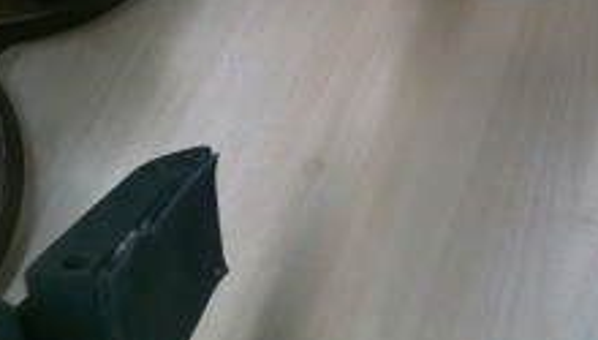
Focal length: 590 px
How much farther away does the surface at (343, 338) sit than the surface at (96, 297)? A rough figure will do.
9 cm
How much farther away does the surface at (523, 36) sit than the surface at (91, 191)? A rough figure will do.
3 cm
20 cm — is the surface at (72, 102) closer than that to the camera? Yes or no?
Yes
